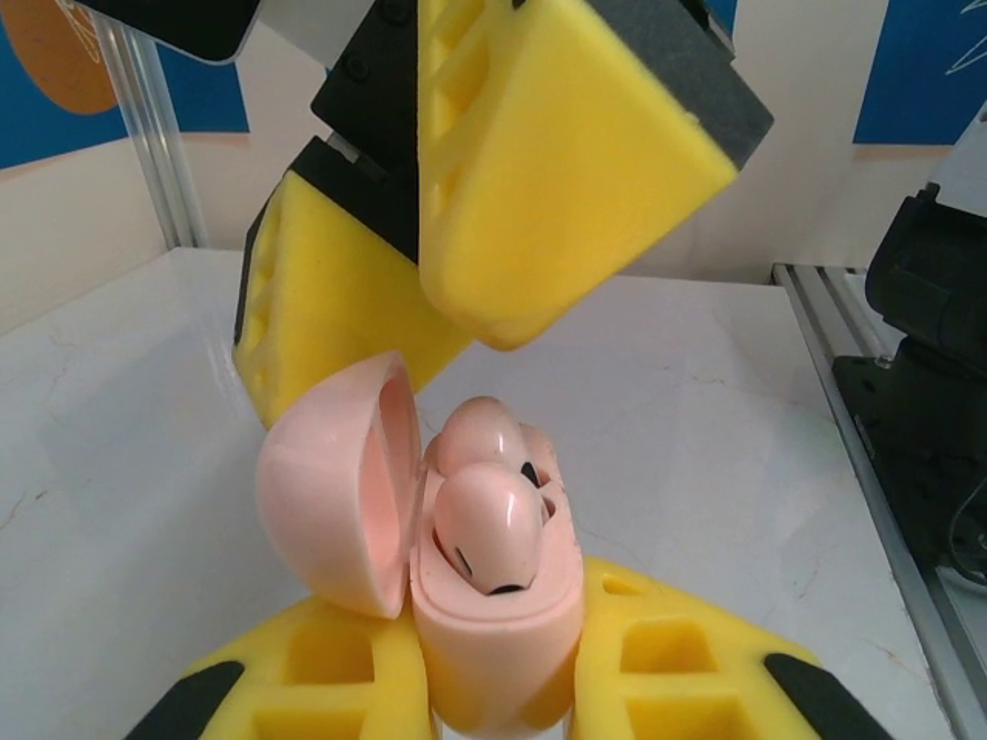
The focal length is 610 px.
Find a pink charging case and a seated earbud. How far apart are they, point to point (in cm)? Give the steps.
Pink charging case: at (347, 486), depth ≈ 6.2 cm
Seated earbud: at (488, 507), depth ≈ 6.8 cm
Difference in the image plane ≈ 1.5 cm
Depth difference = 6.8 - 6.2 = 0.6 cm
Straight-line distance = √(difference in the image plane² + depth difference²) = √(1.5² + 0.6²) = 1.6 cm
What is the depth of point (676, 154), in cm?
7.2
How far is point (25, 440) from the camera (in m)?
0.410
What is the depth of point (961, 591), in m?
0.292
